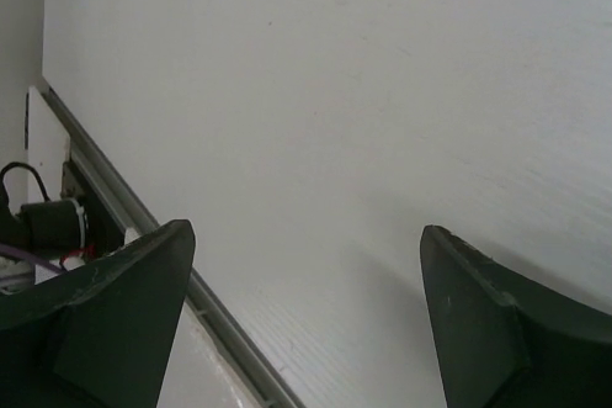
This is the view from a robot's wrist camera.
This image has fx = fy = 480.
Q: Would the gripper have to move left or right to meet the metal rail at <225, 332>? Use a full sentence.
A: Relative to my fingers, the metal rail at <225, 332> is on my left.
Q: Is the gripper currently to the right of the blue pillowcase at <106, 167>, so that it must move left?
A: I don't see the blue pillowcase anywhere in the frame.
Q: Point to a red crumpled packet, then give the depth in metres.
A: The camera can't see the red crumpled packet from here.
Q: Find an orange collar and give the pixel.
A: I don't see an orange collar.
